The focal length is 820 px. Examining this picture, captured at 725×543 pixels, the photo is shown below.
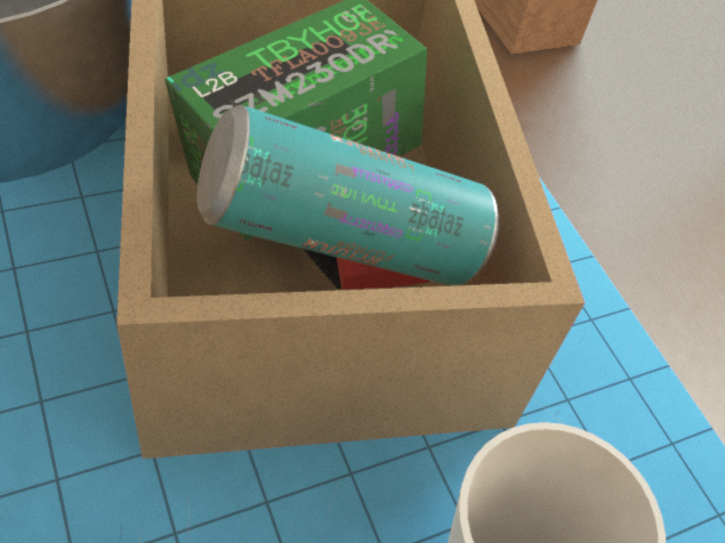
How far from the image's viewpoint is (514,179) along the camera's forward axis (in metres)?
0.414

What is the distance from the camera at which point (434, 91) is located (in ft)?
1.817

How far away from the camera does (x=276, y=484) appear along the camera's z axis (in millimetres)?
423

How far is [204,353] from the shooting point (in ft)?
1.163

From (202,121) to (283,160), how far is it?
0.286 feet

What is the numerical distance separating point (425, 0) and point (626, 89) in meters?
1.253

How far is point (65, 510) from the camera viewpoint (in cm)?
40.3

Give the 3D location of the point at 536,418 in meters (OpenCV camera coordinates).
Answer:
(0.099, 0.084, 0.465)

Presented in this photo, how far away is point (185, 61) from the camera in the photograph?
0.583 metres

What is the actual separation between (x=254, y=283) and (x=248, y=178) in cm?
16.7

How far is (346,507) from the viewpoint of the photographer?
16.52 inches

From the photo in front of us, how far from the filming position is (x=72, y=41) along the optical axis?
479mm

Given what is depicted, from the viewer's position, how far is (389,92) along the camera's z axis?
44.7 centimetres

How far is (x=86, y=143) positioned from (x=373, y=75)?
0.215 m

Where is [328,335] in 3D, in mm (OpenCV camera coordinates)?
(-15, 28, 358)

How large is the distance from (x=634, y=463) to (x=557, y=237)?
15.2cm

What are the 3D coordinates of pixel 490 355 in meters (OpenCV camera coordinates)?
(0.061, 0.040, 0.391)
